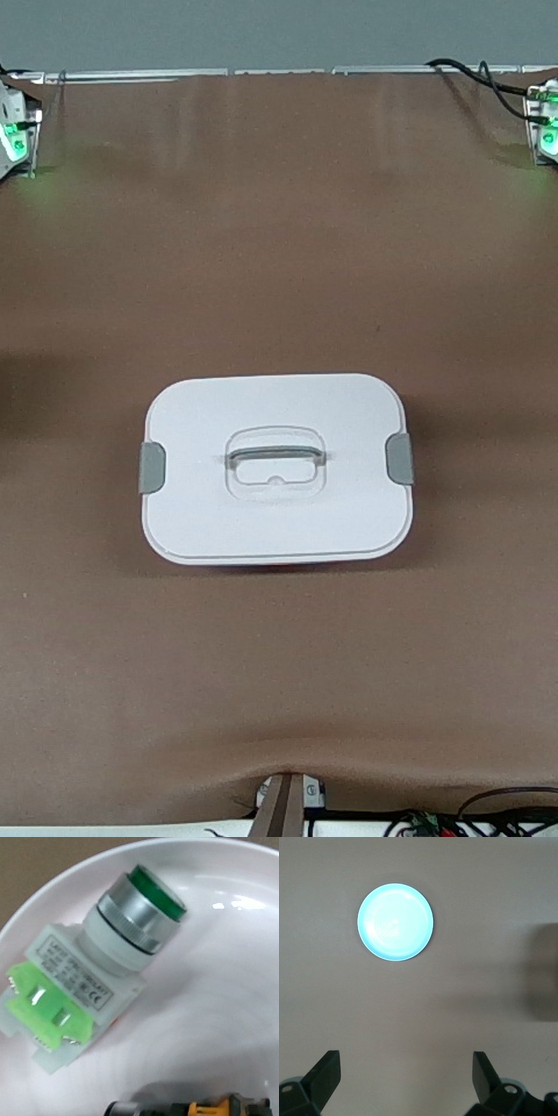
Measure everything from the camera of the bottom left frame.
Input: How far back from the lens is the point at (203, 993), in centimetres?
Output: around 15.8 centimetres
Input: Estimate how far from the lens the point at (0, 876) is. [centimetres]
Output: around 17.6 centimetres
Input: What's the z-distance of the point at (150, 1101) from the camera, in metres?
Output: around 0.172 metres
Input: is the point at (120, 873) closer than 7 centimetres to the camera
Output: nope
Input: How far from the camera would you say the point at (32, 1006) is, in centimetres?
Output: around 14.6 centimetres
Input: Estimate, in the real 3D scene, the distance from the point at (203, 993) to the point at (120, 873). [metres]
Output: around 0.055 metres
